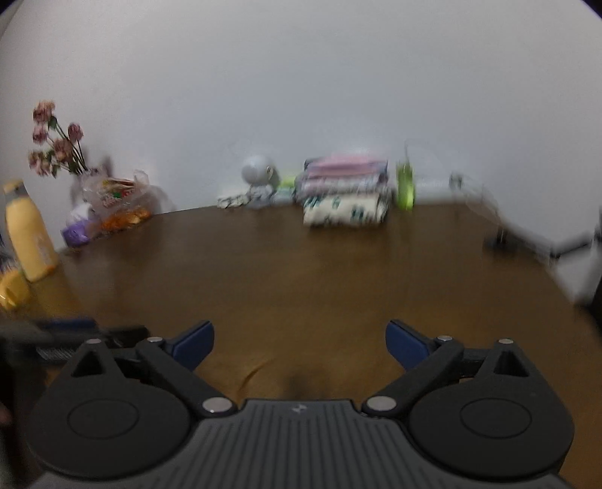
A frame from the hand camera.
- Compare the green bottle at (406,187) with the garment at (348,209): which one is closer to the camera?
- That would be the garment.
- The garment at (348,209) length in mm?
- Around 149mm, longest side.
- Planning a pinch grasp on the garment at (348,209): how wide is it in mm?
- I'd estimate 53mm.
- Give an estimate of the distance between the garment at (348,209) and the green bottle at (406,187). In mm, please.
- I get 167mm.
